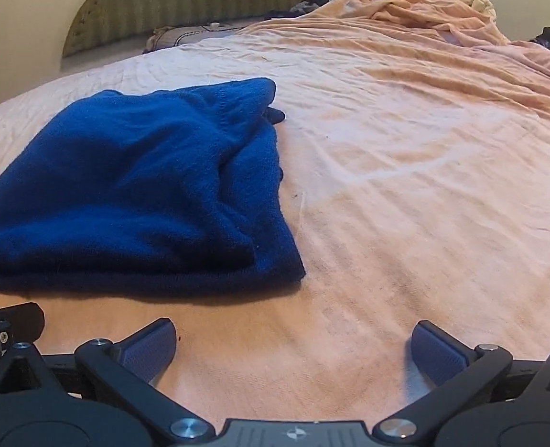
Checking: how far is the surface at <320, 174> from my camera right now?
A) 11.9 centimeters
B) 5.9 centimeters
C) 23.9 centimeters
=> C
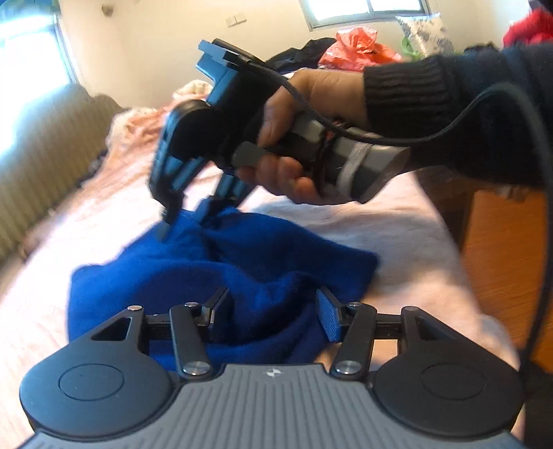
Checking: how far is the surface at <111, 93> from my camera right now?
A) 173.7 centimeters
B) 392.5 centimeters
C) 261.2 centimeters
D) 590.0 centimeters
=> A
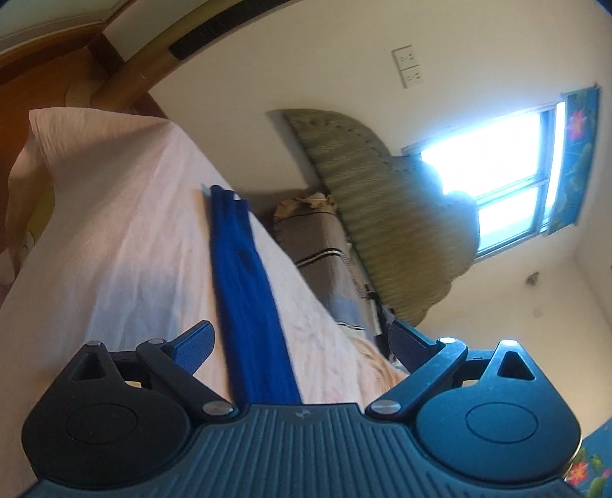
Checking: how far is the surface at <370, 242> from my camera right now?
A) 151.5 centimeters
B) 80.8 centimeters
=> A
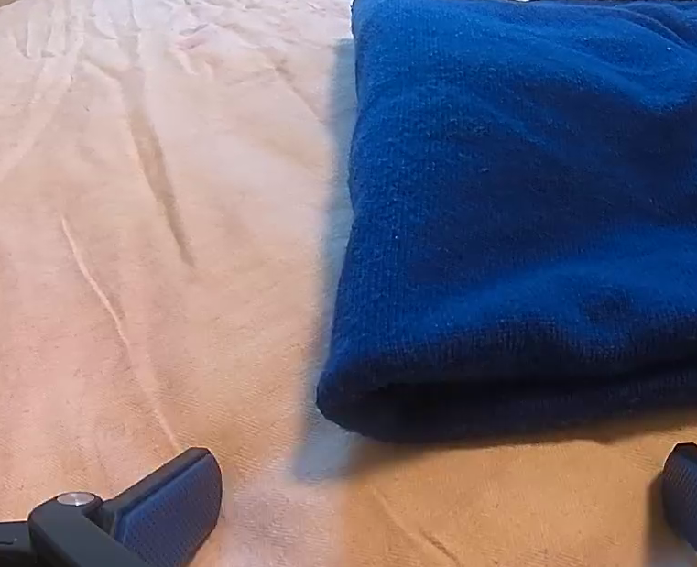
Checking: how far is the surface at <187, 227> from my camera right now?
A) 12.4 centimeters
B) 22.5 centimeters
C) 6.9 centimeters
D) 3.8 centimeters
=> B
